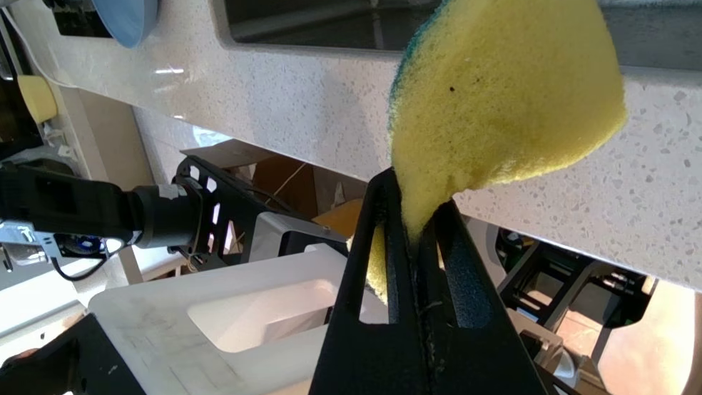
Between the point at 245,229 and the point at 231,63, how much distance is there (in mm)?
215

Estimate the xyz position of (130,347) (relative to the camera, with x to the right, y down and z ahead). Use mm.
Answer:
(-135, 92, 282)

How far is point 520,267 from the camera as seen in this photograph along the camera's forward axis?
0.922 meters

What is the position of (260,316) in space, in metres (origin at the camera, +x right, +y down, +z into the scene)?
(-0.077, 0.101, 0.395)

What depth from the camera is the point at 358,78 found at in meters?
0.345

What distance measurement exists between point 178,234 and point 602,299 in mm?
938

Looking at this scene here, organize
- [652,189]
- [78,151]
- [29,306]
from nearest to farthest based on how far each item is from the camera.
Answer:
1. [652,189]
2. [78,151]
3. [29,306]

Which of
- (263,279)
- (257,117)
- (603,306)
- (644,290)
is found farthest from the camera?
(603,306)

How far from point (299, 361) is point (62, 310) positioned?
141.67 inches

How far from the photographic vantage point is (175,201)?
2.055ft

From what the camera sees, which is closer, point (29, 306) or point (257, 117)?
point (257, 117)

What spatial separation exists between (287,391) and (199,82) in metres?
0.387

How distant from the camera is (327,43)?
0.397 m

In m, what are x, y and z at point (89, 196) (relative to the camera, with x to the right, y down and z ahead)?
(-0.306, -0.001, 0.544)

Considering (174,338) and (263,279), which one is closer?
(174,338)

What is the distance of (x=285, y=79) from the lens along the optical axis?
413 millimetres

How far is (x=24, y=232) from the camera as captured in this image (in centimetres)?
48.3

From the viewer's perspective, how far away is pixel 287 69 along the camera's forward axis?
1.327 ft

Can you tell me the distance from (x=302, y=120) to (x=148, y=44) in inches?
12.86

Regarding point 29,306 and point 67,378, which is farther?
point 29,306

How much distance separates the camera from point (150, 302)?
0.328 m

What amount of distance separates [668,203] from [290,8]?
0.435m

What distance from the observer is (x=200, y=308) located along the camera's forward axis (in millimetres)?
343
